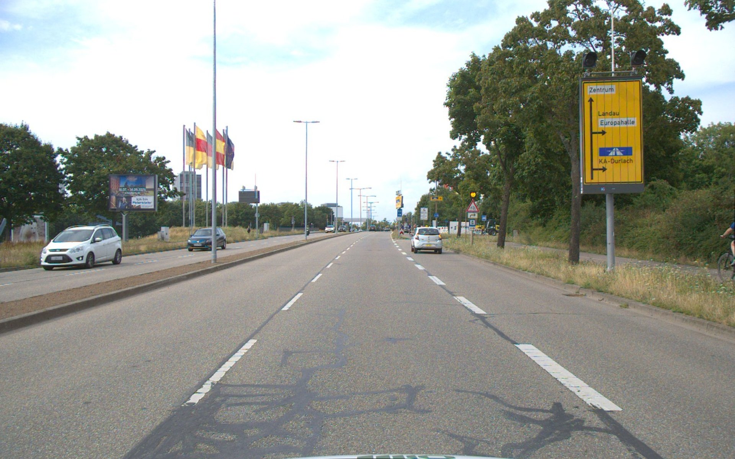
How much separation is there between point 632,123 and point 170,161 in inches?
2689

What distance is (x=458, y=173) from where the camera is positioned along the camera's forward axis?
182ft

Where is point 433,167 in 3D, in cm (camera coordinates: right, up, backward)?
(557, 519, -5738)

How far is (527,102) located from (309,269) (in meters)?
9.41

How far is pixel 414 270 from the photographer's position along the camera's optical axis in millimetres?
22283

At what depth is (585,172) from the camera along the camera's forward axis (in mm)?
17606

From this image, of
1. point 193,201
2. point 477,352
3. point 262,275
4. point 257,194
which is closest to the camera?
point 477,352

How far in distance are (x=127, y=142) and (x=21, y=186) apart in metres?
12.5

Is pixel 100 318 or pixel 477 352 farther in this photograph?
pixel 100 318

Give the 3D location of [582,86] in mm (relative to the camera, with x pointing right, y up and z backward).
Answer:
(5854, 3716, -17293)

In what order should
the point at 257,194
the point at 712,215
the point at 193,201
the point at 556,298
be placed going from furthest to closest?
1. the point at 257,194
2. the point at 193,201
3. the point at 712,215
4. the point at 556,298

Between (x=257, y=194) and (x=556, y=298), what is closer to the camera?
(x=556, y=298)

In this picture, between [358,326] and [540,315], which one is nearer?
[358,326]

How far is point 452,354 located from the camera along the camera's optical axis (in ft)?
25.2

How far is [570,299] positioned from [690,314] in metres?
3.54

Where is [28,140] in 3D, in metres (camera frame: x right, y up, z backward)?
(-39.68, 9.34, -70.98)

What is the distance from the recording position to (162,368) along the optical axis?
269 inches

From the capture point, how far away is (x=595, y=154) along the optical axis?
57.5ft

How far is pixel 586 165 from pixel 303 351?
40.7 feet

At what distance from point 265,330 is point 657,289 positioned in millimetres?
8389

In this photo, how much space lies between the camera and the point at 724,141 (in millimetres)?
76697

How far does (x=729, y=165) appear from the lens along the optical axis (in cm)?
2261

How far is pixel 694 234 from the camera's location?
80.3 ft
